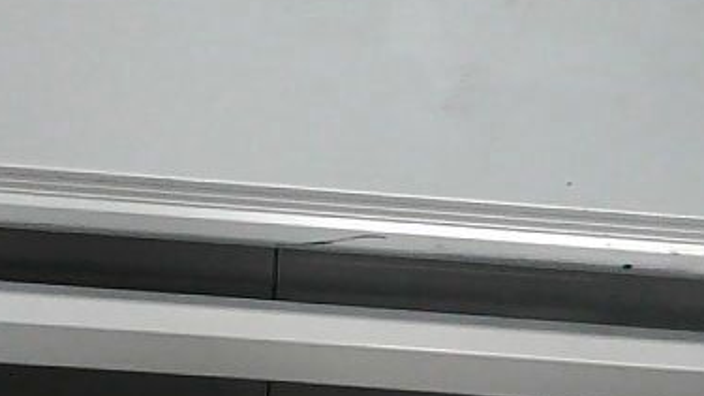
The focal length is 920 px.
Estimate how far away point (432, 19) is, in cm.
23.8
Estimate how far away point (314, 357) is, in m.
0.29
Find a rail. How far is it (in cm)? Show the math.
Pixel: (301, 207)
Endpoints: (338, 245), (341, 191)
Size in the image = sqrt((341 - 338)**2 + (245 - 191)**2) = 54 px
True size ~ 1.6 cm
Depth = focal length * true size / size in the image = 920 * 1.6 / 54 = 27.3 cm
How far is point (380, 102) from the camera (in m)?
0.25
